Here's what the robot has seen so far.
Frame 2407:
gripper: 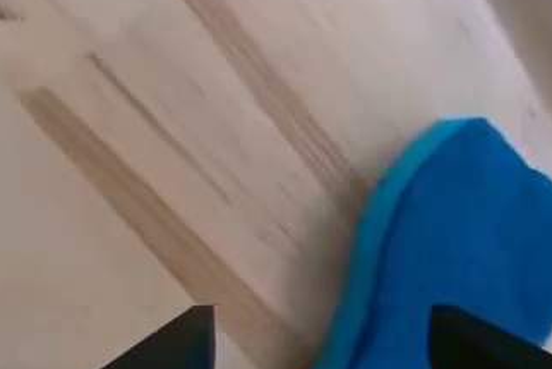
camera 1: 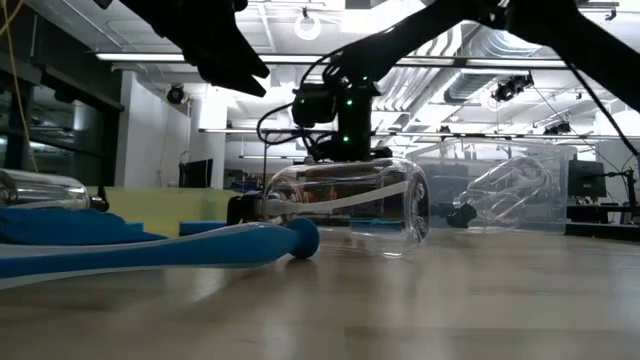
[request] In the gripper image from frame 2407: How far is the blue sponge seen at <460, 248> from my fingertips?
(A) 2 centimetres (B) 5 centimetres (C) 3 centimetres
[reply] (B) 5 centimetres
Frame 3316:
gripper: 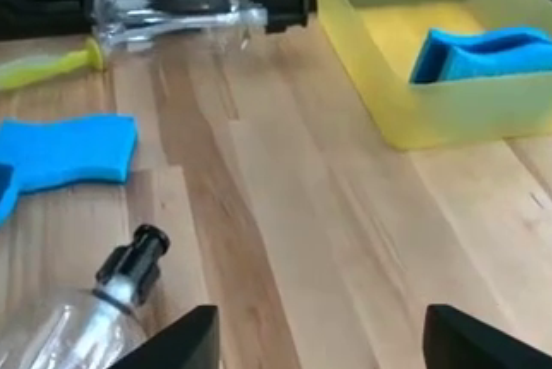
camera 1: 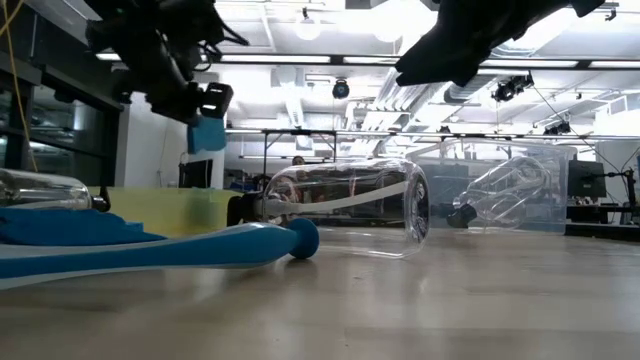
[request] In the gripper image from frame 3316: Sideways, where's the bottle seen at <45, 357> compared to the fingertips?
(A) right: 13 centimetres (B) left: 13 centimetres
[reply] (B) left: 13 centimetres
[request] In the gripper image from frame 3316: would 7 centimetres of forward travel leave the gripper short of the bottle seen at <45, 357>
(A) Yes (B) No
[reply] (A) Yes
